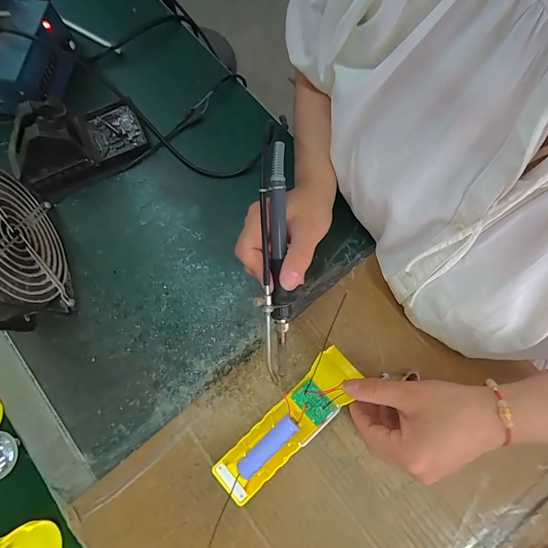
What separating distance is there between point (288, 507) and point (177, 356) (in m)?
0.179

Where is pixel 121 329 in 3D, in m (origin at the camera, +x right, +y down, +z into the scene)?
(-0.162, 0.059, 0.353)

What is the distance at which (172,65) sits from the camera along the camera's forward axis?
0.490 metres

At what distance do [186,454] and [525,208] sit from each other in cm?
34.1

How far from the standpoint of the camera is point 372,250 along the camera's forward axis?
36.3cm

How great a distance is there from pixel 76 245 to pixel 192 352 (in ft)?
0.576

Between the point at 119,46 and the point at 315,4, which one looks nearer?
the point at 315,4

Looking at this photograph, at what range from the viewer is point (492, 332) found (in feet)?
0.862

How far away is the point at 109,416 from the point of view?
1.095ft

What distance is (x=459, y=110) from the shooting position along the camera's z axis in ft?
0.672

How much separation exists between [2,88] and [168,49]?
8.62 inches

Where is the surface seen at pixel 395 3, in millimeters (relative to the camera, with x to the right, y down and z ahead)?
(68, -150, 185)

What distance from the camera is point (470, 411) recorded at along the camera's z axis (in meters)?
0.244

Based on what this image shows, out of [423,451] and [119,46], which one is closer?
[423,451]

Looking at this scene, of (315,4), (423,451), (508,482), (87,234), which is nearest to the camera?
(423,451)

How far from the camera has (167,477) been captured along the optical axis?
31.5 cm

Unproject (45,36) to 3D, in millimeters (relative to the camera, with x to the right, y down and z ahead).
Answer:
(-210, -217, 304)

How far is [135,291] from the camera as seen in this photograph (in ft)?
1.195

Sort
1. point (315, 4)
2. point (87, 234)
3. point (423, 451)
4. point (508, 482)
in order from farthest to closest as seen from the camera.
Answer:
point (87, 234) → point (508, 482) → point (315, 4) → point (423, 451)

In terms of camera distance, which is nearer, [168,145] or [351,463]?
[351,463]

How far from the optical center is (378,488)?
0.307m

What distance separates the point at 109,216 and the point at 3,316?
0.143 meters

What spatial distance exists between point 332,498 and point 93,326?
0.962 feet
